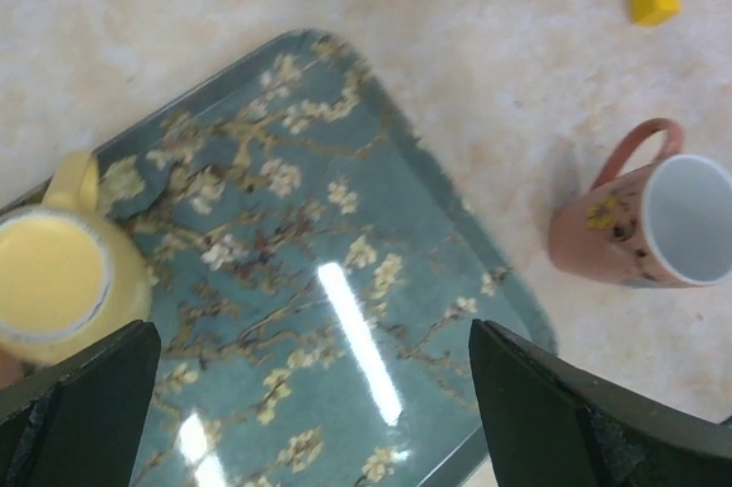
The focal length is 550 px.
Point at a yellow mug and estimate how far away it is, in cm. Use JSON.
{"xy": [55, 269], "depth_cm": 22.4}
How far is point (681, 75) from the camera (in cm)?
47.5
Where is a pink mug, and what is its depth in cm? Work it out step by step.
Location: (645, 218)
Endpoints: (610, 281), (715, 163)
Size in pixels = sqrt((715 - 610)^2 + (281 - 163)^2) = 158 px
Real size: about 9.4 cm
Depth = focal length * real size / size in pixels = 550 * 9.4 / 158 = 32.7 cm
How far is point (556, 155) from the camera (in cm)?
43.1
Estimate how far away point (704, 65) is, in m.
0.484
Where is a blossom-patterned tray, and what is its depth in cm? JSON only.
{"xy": [331, 269], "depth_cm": 36.5}
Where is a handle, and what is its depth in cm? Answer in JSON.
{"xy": [656, 124], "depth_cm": 36.8}
